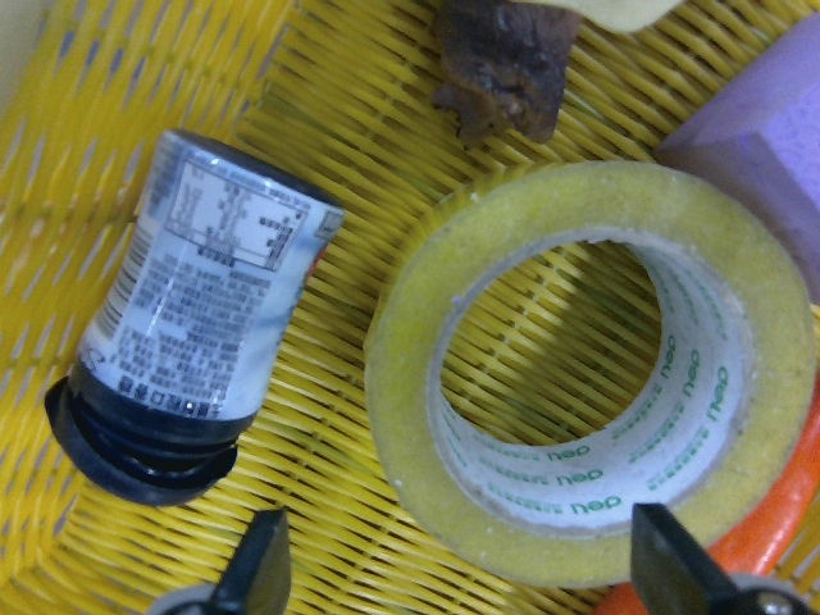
Query: To spot the yellow tape roll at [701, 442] near the end of an edge-to-edge sweep of the photo, should the sweep begin at the right or left edge?
A) right
B) left
Result: B
Query: Which side edge, left or right, would the yellow tape roll leave the frame through if it took the longest horizontal path out?
A) right
B) left
Result: B
